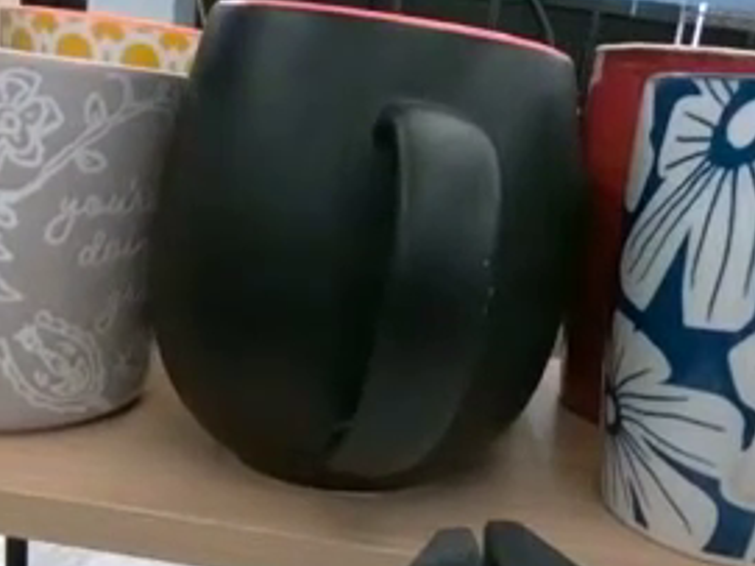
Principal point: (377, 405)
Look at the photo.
quick one: x, y, z of the black mug from the camera in inches? axes x right, y down, z forward. (-0.1, -1.3, 6.8)
Can you work out the 3D position of the handle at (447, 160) relative to the camera? Please use x right, y down, z forward and give the numbers in inches. (0.4, -1.6, 6.0)
